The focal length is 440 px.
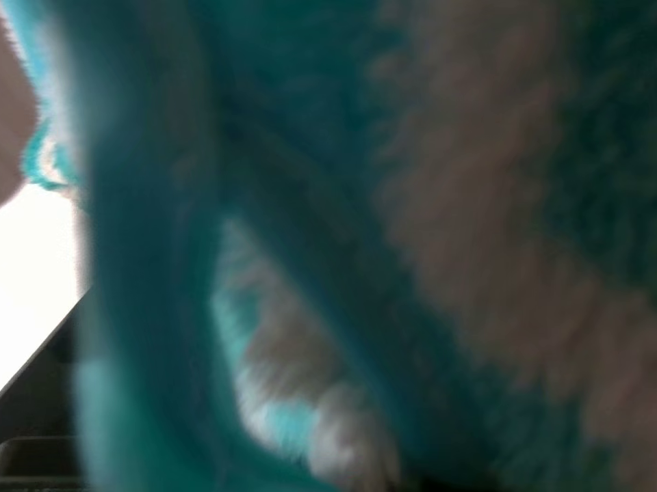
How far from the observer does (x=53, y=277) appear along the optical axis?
0.149 metres

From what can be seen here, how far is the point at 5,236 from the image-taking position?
0.148 m

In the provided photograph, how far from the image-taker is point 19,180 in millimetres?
148

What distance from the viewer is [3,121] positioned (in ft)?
0.483

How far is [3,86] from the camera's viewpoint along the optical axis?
14.7 cm

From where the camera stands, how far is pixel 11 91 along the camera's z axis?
147 mm

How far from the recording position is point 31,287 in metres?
0.149

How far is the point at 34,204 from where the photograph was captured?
148 mm

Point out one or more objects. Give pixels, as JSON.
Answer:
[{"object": "cloth", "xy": [429, 205]}]
